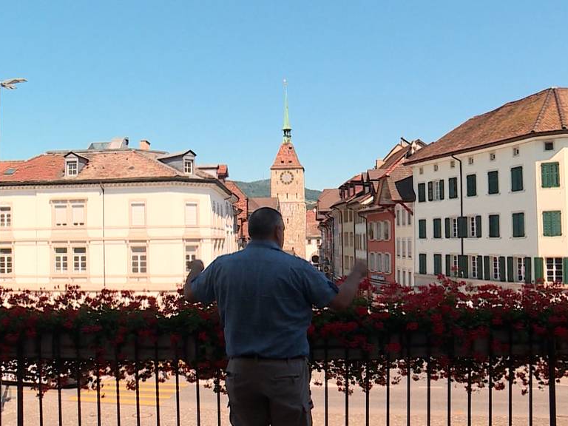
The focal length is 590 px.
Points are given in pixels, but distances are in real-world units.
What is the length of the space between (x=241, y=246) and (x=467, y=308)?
6160 centimetres

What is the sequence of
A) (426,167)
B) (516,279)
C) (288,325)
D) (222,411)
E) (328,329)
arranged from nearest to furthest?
(288,325) < (328,329) < (222,411) < (516,279) < (426,167)

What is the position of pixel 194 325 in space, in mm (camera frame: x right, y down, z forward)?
(-681, 856, 4476)

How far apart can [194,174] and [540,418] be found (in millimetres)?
26735

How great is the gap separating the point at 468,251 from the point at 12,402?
2730 centimetres

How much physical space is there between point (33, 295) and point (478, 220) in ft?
109

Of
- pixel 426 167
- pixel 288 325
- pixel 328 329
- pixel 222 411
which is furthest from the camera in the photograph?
pixel 426 167

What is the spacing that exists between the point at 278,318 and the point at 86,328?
1902mm

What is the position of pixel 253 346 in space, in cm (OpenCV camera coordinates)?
(-18, 77, 338)

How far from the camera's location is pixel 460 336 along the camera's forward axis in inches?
178

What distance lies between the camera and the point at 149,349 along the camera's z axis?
4.61 metres

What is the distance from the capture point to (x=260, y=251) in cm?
343

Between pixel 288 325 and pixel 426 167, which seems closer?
pixel 288 325

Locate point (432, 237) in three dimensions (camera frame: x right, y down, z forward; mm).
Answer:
(10087, 1686, 40100)

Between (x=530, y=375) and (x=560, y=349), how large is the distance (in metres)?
0.32

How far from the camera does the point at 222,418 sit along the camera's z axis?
14739 millimetres

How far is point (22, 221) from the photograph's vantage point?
120ft

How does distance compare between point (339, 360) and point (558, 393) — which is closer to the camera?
point (339, 360)

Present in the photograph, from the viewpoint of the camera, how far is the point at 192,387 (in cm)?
2165

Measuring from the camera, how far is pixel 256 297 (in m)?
3.36

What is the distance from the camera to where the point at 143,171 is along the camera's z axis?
36018 millimetres

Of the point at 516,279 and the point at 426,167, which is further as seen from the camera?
the point at 426,167

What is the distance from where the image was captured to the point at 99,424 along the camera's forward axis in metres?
4.98
